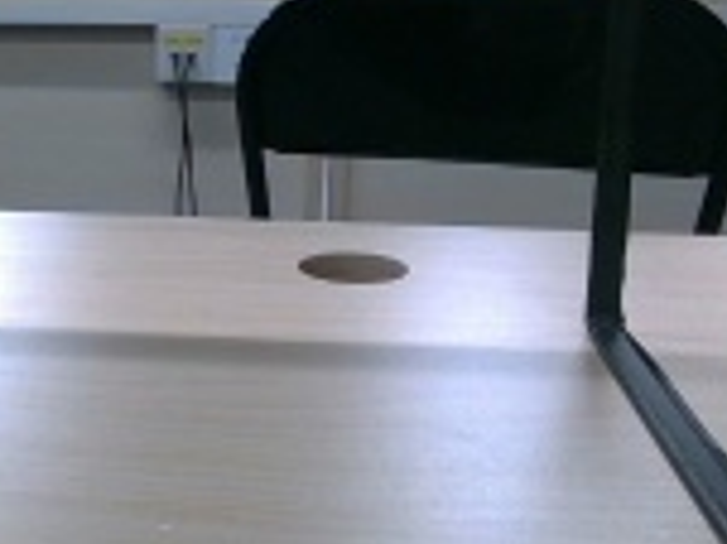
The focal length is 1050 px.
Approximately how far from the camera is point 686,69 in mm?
889

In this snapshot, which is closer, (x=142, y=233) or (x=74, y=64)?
(x=142, y=233)

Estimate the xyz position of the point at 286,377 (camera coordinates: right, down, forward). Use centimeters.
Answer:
(-2.7, 3.6, 35.5)

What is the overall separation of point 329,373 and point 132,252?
0.555ft

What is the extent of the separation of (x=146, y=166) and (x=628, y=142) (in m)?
1.259

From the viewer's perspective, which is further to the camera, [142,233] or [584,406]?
[142,233]

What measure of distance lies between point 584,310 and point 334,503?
199 mm

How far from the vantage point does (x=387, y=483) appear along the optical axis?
28.8cm

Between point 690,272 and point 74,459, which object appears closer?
point 74,459

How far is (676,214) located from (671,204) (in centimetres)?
1.6

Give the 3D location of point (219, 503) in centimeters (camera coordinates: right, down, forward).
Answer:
(-3.8, 6.1, 27.2)

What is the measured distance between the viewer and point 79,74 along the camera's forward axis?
153.8cm

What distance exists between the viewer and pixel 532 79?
0.907 m

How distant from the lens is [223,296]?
44.0 cm

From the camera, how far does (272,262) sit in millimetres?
492

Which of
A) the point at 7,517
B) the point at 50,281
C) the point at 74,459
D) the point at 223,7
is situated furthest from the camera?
the point at 223,7

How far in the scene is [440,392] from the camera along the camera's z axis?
35.1 centimetres

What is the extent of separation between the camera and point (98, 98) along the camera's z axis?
5.076ft

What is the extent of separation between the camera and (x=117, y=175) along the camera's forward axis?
1.581 m

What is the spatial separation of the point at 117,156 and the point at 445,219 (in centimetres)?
50.1

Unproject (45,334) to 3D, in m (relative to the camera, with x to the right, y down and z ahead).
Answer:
(-0.120, 0.024, 0.383)

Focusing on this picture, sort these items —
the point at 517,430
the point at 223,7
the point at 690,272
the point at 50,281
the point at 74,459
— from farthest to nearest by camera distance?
the point at 223,7
the point at 690,272
the point at 50,281
the point at 517,430
the point at 74,459

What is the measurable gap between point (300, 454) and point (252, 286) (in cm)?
16.1
